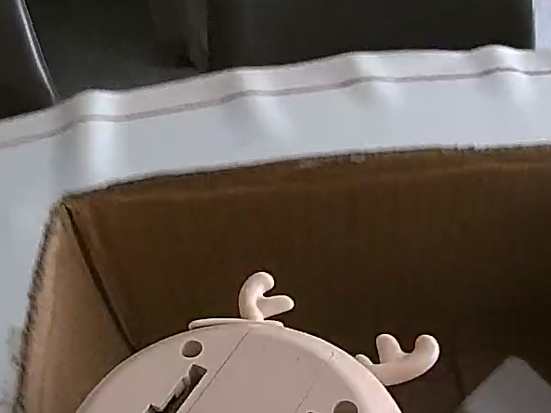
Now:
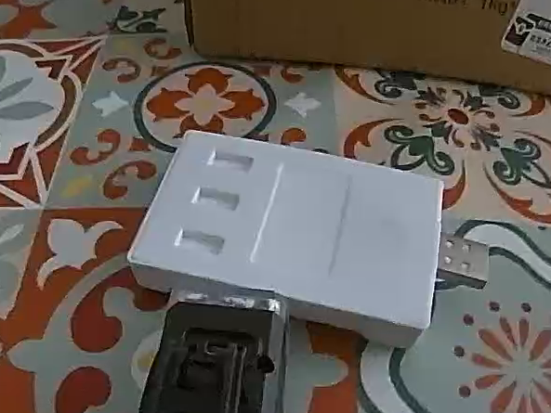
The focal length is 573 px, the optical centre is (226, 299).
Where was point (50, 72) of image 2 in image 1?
out of view
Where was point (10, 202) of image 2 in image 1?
out of view
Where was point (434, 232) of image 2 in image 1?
out of view
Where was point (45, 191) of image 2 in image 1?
out of view
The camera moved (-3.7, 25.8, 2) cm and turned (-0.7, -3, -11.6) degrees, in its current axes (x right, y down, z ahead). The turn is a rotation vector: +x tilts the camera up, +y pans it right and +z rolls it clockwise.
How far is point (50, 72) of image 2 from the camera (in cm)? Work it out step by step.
Same point in image 1: out of view, so can't triangulate
Depth by eye: about 21.4 cm
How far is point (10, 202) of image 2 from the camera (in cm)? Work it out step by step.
Same point in image 1: out of view, so can't triangulate
Depth by eye: about 17.5 cm
